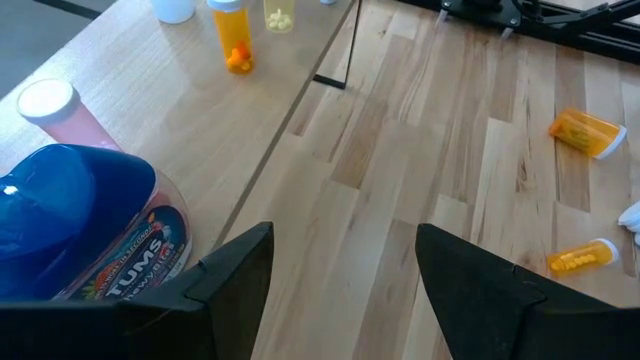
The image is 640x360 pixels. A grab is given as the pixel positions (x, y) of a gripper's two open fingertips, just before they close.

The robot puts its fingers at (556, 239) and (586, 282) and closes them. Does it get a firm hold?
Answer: Yes

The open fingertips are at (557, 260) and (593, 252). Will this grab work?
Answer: No

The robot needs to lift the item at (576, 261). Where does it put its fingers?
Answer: [[565, 240], [588, 279]]

